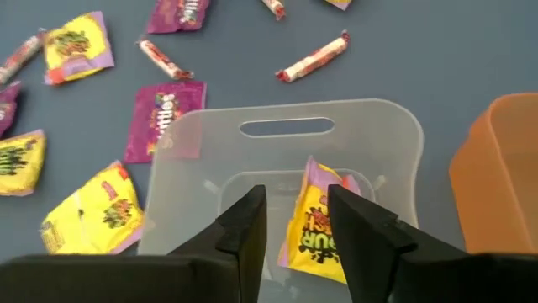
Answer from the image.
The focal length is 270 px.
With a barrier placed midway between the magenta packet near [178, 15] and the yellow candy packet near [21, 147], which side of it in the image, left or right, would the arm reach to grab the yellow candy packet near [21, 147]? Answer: Left
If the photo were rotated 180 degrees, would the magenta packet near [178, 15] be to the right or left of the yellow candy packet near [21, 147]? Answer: Left
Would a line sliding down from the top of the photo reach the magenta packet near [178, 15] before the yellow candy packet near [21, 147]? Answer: Yes
